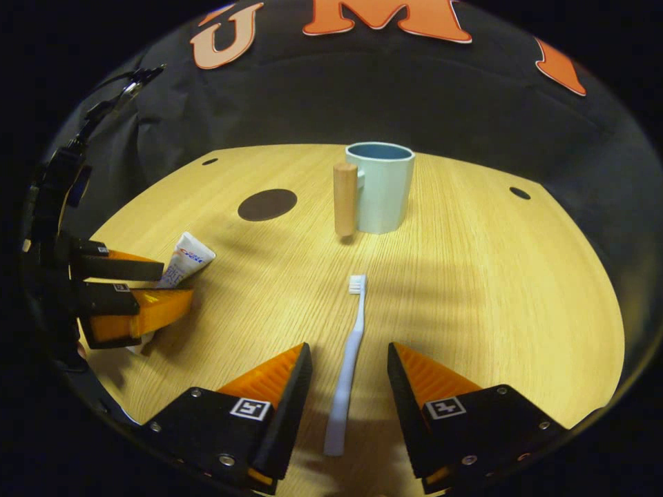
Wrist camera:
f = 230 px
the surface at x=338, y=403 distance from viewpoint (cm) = 11.3
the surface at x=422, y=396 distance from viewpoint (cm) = 7.1
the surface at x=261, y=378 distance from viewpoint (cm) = 9.3
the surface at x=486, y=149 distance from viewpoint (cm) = 36.8
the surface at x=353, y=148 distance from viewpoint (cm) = 21.4
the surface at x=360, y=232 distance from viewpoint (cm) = 24.5
